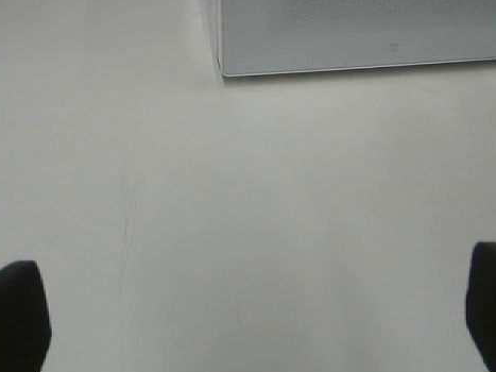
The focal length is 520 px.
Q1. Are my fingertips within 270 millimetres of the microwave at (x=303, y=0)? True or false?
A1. false

